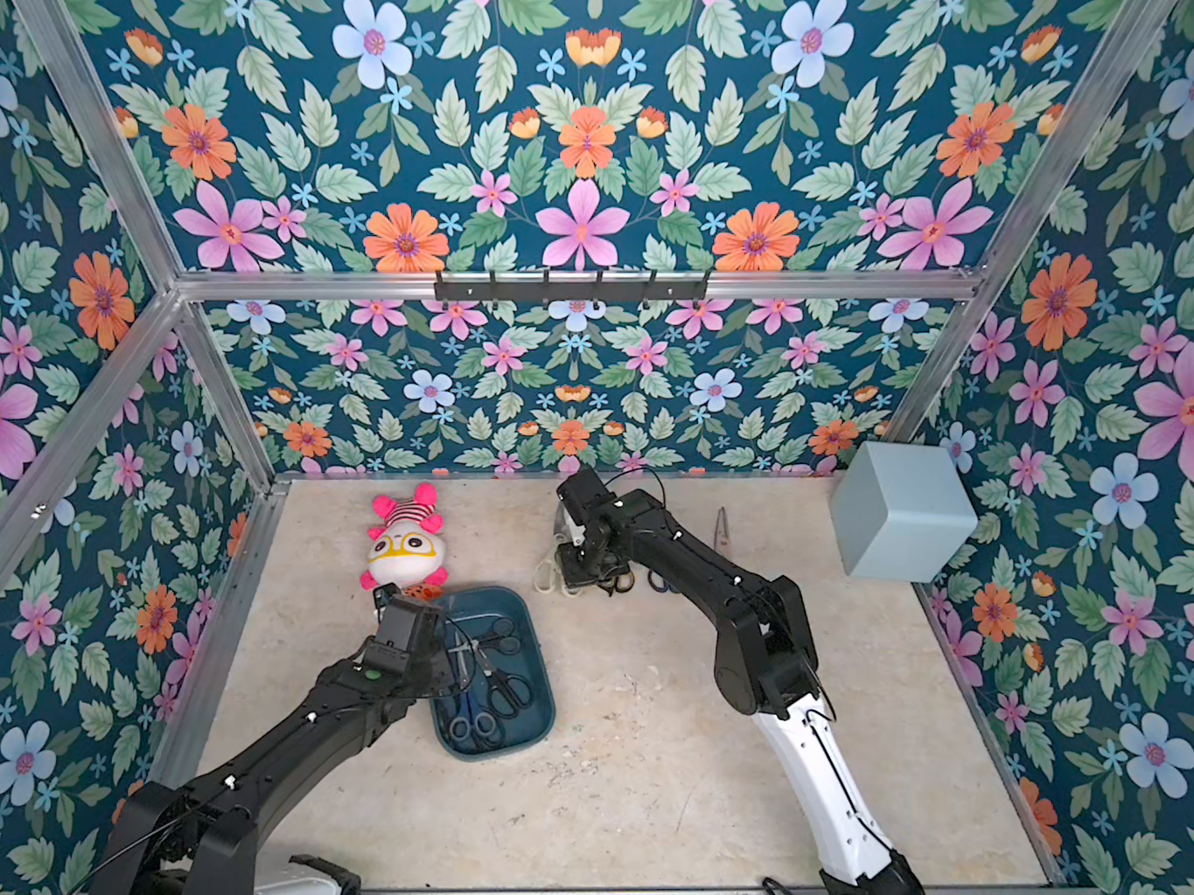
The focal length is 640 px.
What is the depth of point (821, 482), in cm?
123.8
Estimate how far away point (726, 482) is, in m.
1.242
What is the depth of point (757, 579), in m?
0.678
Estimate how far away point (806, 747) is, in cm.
65.6
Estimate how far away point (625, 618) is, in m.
1.036
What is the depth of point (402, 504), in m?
1.114
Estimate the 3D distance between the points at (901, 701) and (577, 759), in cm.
48.9
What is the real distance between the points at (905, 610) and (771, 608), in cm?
50.1
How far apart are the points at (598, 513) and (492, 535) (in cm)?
37.4
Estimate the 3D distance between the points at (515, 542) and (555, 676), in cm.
26.3
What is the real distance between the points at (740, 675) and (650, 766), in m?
0.296
